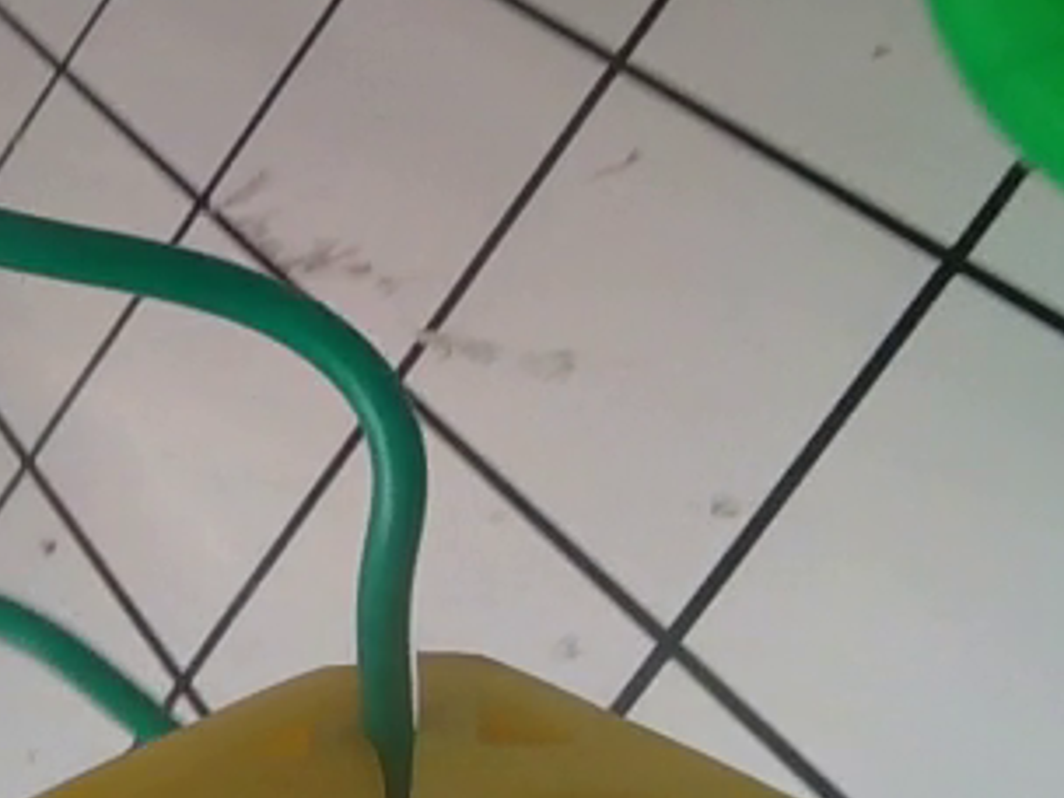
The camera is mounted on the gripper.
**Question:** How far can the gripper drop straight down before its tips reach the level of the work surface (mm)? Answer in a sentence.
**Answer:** The fingertips are 203 millimetres off the work surface.

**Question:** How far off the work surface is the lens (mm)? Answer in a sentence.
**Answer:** The camera is 285 millimetres above the work surface.

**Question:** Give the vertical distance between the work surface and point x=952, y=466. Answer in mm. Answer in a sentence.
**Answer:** Relative to the work surface, the height of point x=952, y=466 is 0 millimetres.

